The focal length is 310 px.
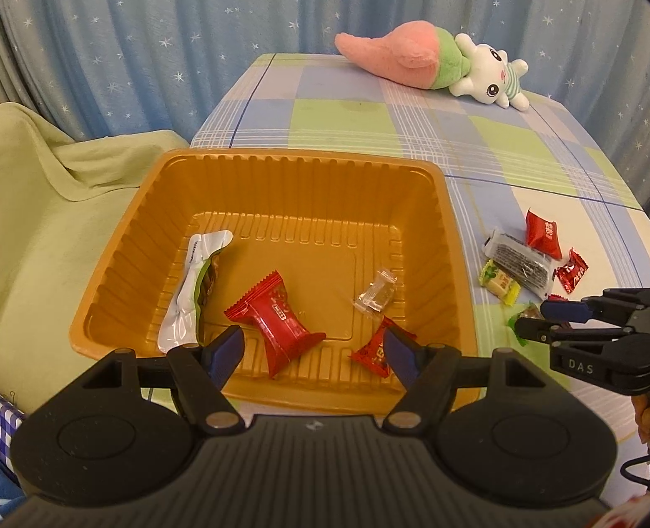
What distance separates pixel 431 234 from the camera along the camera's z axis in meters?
0.243

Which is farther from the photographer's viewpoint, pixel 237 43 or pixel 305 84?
pixel 237 43

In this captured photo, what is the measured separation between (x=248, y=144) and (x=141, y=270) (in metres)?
0.225

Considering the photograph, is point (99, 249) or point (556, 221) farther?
point (99, 249)

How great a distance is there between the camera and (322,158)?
26.4 cm

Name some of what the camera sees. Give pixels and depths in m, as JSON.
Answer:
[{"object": "orange tray", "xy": [297, 162], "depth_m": 0.268}, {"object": "red packet", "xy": [276, 323], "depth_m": 0.211}]

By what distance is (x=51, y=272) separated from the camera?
0.636 m

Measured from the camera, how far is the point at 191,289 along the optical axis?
0.231 meters

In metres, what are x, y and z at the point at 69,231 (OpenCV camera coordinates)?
(-0.788, -0.095, 0.718)

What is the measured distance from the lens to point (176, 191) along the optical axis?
27.8 cm

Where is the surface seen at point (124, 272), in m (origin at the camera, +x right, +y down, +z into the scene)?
(-0.160, 0.008, 0.211)

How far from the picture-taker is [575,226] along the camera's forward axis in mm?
320

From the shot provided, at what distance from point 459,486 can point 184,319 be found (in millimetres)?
221

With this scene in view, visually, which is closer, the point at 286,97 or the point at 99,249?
the point at 286,97

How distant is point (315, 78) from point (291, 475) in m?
0.598

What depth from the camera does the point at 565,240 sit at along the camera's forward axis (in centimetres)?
30.6

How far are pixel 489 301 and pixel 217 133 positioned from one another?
0.397m

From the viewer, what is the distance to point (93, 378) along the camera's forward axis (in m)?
0.067
